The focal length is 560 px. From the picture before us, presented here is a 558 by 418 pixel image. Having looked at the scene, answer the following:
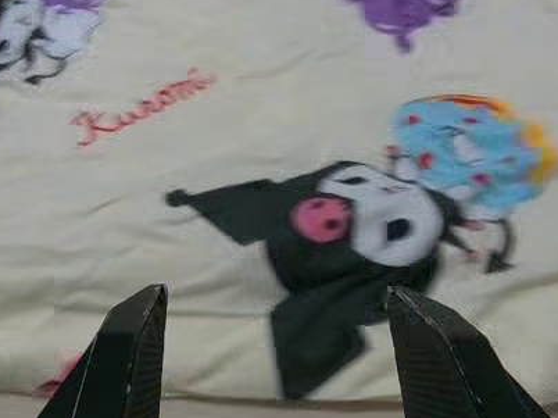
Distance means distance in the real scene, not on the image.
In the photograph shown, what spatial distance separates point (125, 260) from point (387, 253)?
0.193 metres

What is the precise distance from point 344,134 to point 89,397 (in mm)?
427

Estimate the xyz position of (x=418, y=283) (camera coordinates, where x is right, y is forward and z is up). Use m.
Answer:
(0.099, 0.414, -0.054)

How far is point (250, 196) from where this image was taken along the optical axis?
0.439 metres

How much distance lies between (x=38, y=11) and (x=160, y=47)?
0.503ft

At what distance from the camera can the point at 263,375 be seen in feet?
1.285

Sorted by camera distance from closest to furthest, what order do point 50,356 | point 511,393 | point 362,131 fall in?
1. point 511,393
2. point 50,356
3. point 362,131

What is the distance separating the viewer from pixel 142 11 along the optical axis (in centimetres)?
58.2

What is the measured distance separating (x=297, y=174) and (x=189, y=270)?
11.6cm

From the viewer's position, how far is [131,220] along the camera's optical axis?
0.430m

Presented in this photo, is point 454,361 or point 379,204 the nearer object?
point 454,361

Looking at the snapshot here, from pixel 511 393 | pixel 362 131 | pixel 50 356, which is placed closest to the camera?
pixel 511 393

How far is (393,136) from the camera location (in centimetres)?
48.1

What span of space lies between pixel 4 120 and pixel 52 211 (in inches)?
5.33

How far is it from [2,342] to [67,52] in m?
0.298

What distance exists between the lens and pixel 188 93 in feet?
1.709

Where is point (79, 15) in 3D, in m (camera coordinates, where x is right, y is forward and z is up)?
(-0.208, 0.583, 0.201)

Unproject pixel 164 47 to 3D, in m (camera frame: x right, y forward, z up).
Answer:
(-0.113, 0.555, 0.158)

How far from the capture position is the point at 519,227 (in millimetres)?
432

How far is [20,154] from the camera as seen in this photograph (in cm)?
48.2

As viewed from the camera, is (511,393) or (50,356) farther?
(50,356)

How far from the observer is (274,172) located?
455 mm
